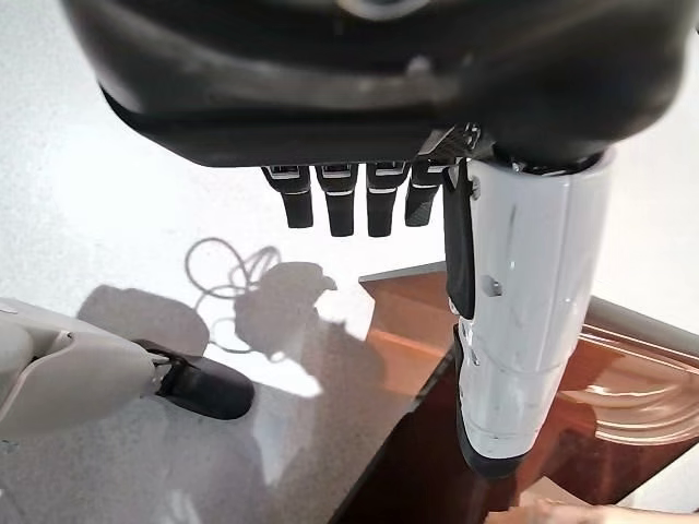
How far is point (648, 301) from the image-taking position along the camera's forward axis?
75.2 cm

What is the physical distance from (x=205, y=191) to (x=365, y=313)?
316 mm

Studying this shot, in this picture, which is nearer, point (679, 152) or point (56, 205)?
point (56, 205)

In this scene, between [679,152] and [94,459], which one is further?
[679,152]

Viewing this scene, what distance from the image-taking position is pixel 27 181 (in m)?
0.477

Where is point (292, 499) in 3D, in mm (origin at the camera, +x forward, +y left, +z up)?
(482, 91, -332)

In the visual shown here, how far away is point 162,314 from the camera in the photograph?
19.18 inches

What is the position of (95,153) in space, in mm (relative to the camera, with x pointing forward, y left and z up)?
(511, 383, 151)

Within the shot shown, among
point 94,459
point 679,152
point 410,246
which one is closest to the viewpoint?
point 94,459

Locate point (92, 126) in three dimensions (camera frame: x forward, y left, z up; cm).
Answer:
(51.8, 39.3, 19.4)

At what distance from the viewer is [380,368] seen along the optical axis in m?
0.558

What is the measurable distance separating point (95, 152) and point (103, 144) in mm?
16

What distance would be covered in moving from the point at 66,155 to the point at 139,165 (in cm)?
9.2

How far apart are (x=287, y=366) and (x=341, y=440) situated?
0.134 m

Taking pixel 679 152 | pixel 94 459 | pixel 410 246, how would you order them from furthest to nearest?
pixel 679 152
pixel 410 246
pixel 94 459

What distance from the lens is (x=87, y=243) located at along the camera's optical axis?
481mm

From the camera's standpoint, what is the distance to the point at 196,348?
49.0 cm

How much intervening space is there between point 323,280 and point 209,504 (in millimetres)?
334

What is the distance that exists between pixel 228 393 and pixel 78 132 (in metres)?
0.434

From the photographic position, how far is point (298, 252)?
56.6cm

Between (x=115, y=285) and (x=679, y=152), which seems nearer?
(x=115, y=285)

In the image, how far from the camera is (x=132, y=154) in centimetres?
52.6

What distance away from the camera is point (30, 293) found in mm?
449
